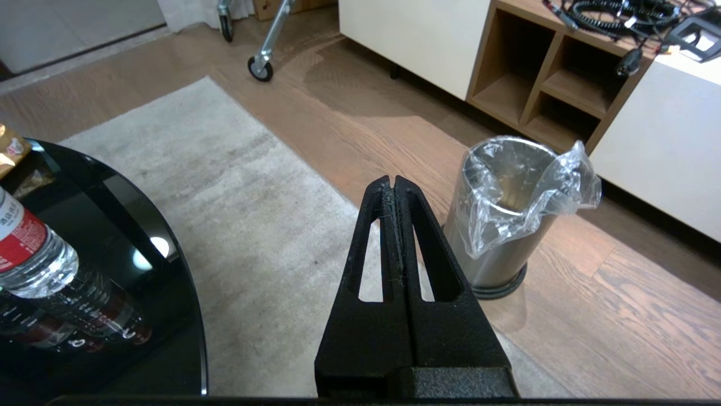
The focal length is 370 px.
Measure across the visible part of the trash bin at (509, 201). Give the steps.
Physical span ≈ 19.8 cm
Endpoints: (464, 157), (543, 234)
Span in the image = √((543 − 464)² + (234 − 157)²) = 110 px
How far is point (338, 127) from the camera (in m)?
1.248
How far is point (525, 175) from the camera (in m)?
0.757
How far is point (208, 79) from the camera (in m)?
1.425
